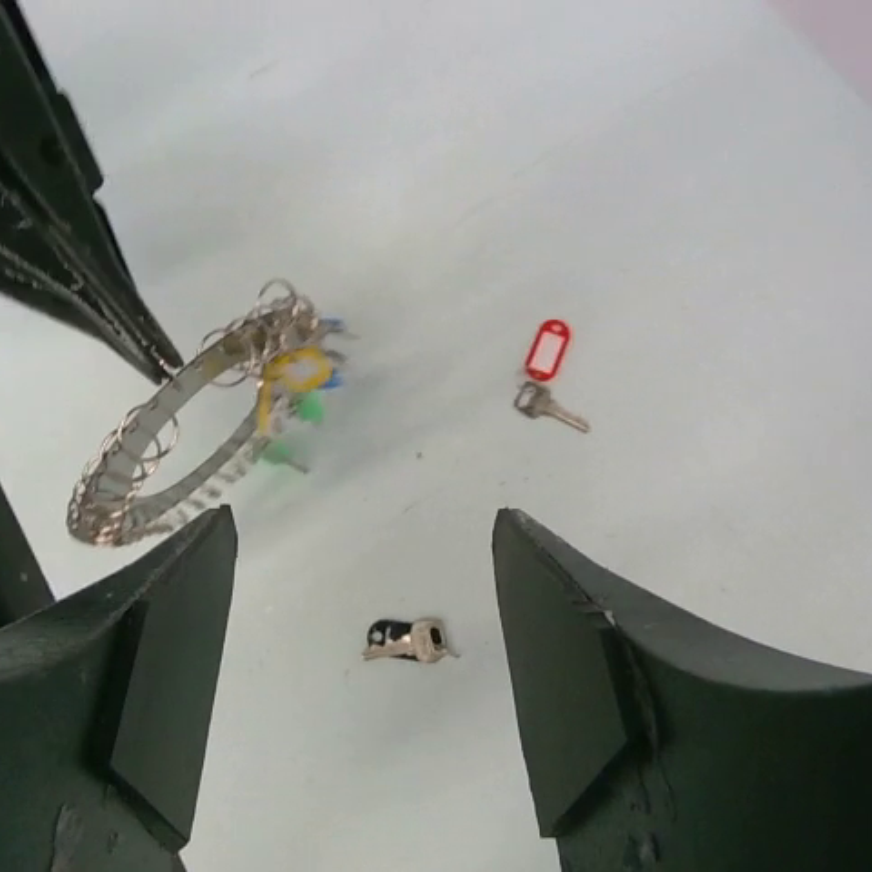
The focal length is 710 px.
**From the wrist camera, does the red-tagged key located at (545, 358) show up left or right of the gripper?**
I'd say right.

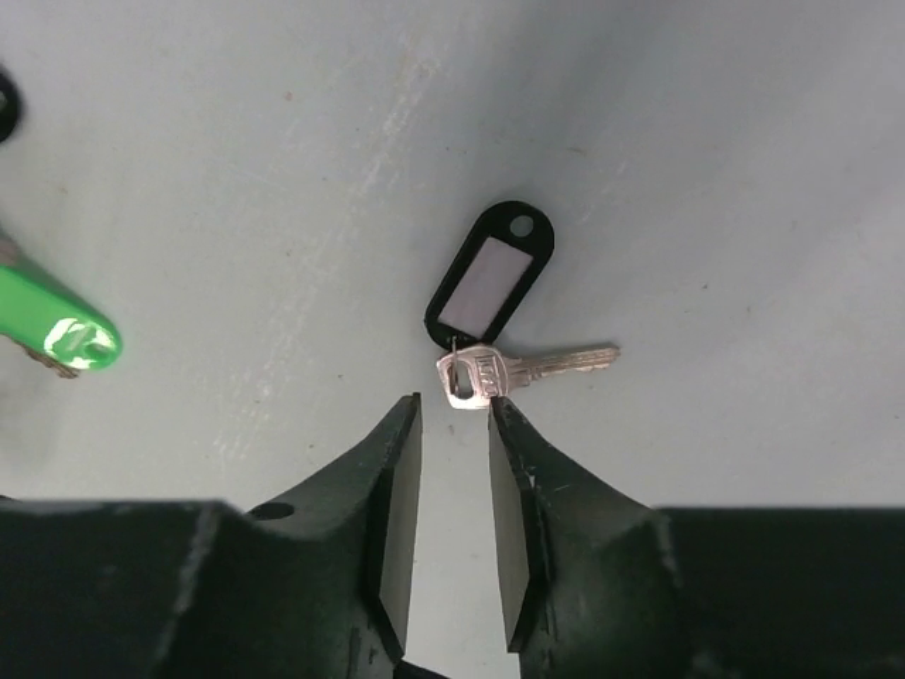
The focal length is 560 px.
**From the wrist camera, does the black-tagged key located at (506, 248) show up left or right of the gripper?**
I'd say right.

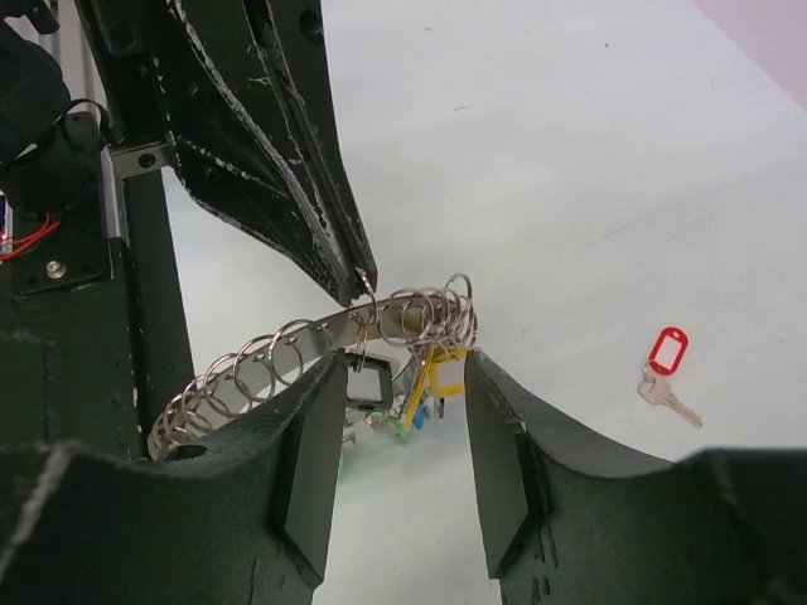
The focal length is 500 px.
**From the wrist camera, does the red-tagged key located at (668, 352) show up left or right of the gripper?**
I'd say right.

